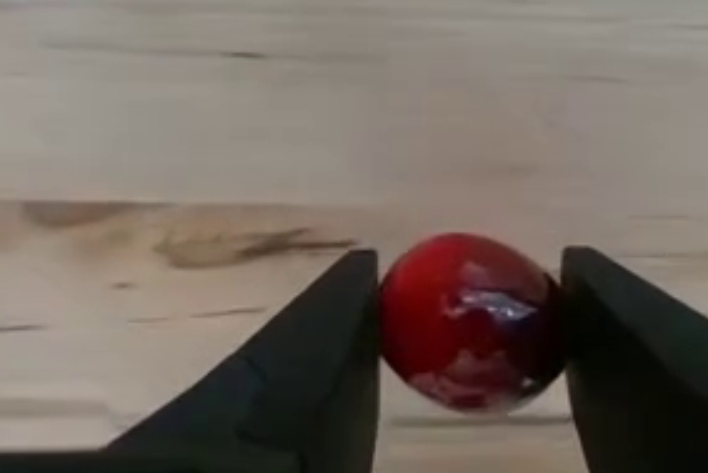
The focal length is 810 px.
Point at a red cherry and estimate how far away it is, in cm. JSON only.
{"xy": [474, 329], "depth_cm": 8.9}
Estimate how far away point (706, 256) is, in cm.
12.6
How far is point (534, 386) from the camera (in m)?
0.09
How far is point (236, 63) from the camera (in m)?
0.11
